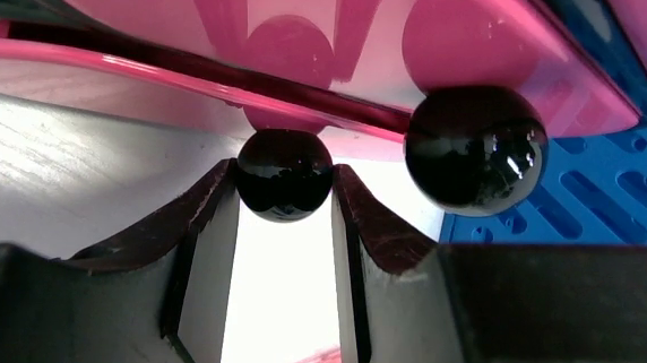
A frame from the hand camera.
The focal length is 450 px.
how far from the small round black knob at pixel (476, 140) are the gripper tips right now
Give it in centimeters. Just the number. 7.0
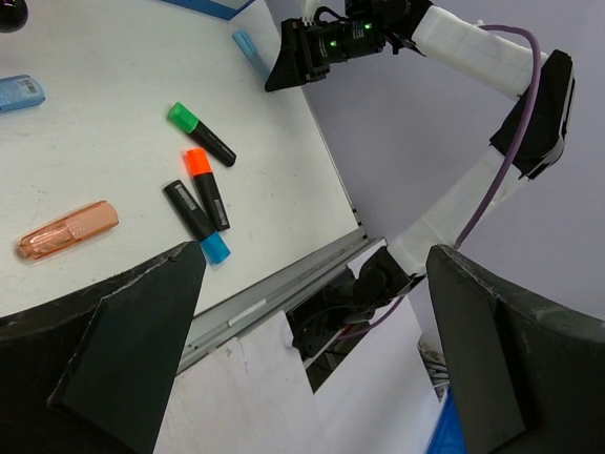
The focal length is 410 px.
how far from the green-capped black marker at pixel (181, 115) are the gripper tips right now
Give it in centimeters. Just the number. 41.3
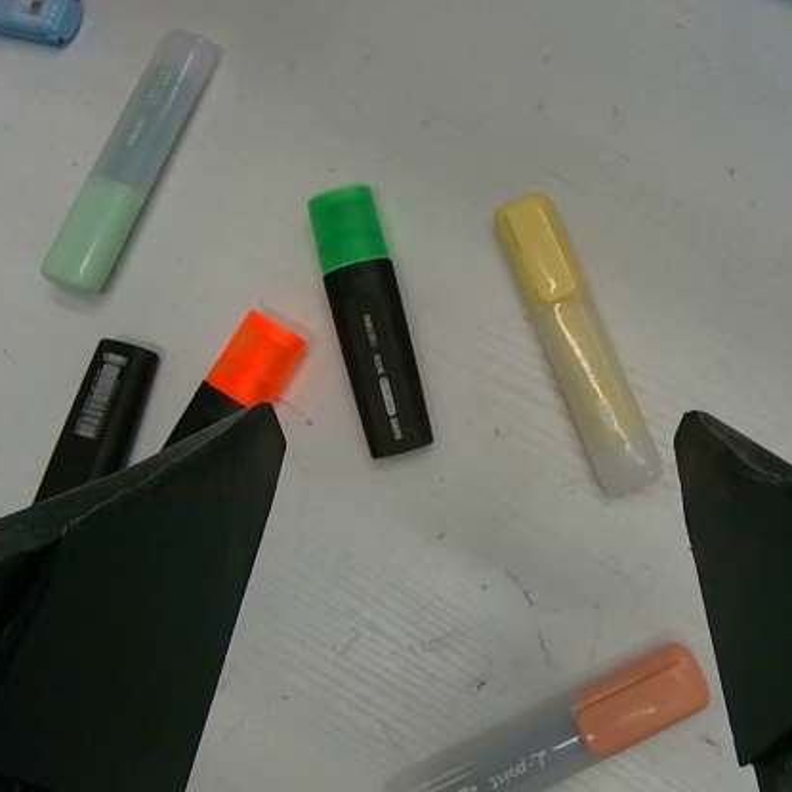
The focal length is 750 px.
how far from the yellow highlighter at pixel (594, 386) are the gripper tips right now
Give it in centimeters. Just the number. 12.8
